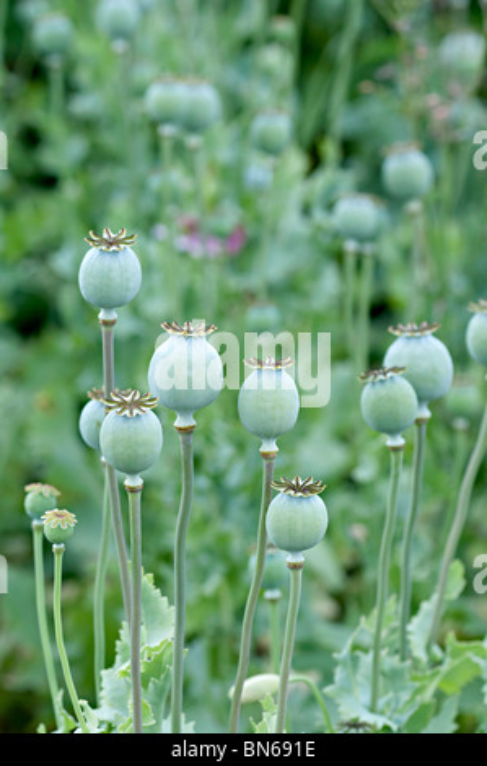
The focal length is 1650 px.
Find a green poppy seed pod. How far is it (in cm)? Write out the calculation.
Pixel: (186, 370)
Edges: (183, 427), (188, 321)
Size in the image = sqrt((188 - 183)^2 + (427 - 321)^2) = 106 px
Real size: about 5.7 cm
Depth = focal length * real size / size in the image = 1650 * 5.7 / 106 = 88.7 cm
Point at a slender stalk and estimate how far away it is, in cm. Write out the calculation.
Pixel: (111, 471)
Edges: (105, 312), (127, 618)
Size in the image = sqrt((127 - 105)^2 + (618 - 312)^2) = 307 px
Real size: about 17.5 cm
Depth = focal length * real size / size in the image = 1650 * 17.5 / 307 = 94.1 cm
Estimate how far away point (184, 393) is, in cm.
89.1
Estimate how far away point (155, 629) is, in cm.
106.8
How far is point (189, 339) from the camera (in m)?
0.90
